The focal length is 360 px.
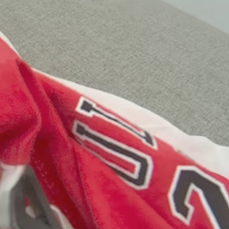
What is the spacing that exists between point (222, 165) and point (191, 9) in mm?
385

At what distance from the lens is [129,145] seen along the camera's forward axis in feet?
0.409

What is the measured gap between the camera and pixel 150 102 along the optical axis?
0.205 m

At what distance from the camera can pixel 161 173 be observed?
0.123 meters

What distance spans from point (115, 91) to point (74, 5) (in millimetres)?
98

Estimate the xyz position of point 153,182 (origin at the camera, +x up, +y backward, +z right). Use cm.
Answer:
(-2.2, -12.1, 1.2)

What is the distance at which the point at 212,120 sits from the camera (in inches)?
8.22

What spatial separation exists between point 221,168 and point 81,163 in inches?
3.63

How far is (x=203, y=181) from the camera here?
130 millimetres

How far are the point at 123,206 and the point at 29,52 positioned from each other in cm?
13.1

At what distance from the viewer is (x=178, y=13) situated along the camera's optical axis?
31.0cm

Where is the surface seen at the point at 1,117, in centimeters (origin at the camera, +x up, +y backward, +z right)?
(0.0, -10.1, -3.2)

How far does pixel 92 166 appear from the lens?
110mm

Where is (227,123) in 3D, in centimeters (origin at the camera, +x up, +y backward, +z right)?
(-0.6, -21.1, 5.7)

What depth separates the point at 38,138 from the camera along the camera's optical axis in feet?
0.379

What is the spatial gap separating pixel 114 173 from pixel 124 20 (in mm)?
180

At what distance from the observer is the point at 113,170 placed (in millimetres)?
118

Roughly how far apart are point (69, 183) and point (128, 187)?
1.8 cm
